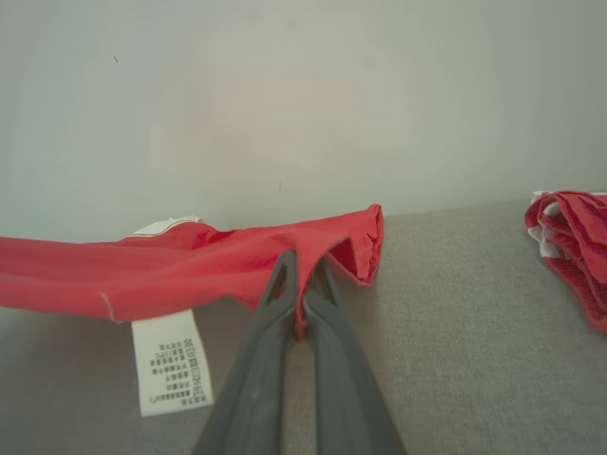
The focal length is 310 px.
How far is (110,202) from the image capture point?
0.614 meters

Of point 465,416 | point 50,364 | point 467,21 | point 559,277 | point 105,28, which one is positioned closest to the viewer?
point 465,416

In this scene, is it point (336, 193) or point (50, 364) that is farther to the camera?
point (336, 193)

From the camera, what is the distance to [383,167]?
48.5 cm

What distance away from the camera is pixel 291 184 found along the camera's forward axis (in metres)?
0.528

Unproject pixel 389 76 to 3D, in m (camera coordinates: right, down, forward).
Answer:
(0.115, -0.202, 0.427)

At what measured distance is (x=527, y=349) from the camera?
179mm

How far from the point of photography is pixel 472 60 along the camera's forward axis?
399mm

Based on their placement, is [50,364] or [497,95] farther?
[497,95]

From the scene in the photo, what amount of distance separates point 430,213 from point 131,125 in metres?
0.487

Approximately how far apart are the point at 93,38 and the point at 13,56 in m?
0.162

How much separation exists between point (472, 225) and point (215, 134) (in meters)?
0.397

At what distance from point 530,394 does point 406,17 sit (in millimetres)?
422

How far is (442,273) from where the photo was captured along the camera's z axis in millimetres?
256

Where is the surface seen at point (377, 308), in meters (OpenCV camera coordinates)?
(0.058, 0.064, 0.238)

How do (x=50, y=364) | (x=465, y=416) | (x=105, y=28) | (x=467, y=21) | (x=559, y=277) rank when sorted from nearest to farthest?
(x=465, y=416)
(x=559, y=277)
(x=50, y=364)
(x=467, y=21)
(x=105, y=28)

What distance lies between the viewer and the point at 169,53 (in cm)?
46.6

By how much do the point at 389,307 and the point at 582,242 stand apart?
13.1 cm

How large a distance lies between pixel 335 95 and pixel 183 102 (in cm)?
23.4

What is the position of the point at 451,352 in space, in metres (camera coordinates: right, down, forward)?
(0.095, 0.080, 0.189)

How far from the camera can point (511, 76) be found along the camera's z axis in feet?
1.306

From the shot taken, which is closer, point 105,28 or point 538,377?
point 538,377

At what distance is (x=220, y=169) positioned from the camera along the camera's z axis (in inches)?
21.19
